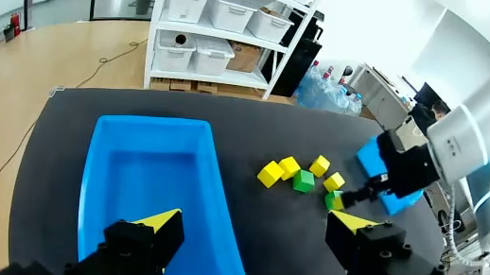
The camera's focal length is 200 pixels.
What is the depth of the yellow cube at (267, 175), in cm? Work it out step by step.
Real size ~ 4.1 cm
Edges: (262, 182), (278, 165)
Size in the image = sqrt((278 - 262)**2 + (182 - 165)**2) = 23 px
Depth = focal length * real size / size in the image = 200 * 4.1 / 23 = 35.7 cm
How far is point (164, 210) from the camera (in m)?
0.243
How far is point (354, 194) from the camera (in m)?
0.283
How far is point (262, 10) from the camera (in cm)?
133.9
